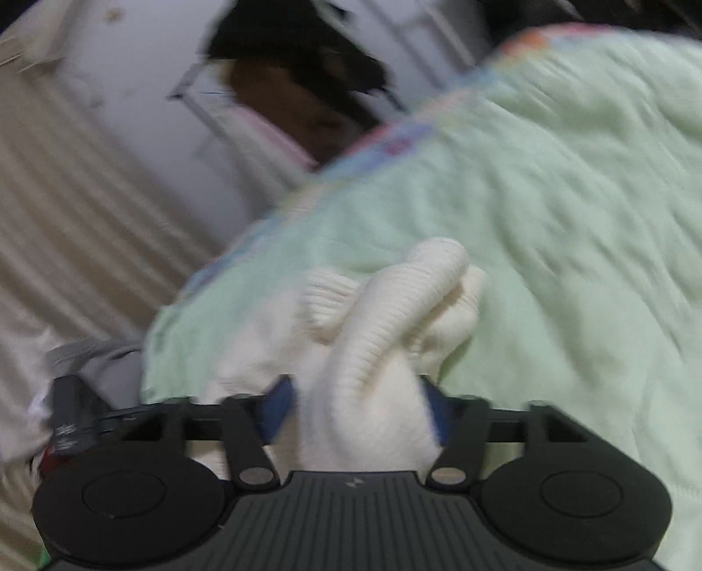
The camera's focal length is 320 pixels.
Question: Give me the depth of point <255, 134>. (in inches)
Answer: 33.6 inches

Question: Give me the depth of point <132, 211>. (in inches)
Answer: 45.5 inches

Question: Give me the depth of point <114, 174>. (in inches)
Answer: 44.1 inches

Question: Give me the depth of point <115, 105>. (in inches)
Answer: 41.1 inches

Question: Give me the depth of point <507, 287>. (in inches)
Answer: 5.7 inches

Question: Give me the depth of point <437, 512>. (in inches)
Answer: 1.8 inches

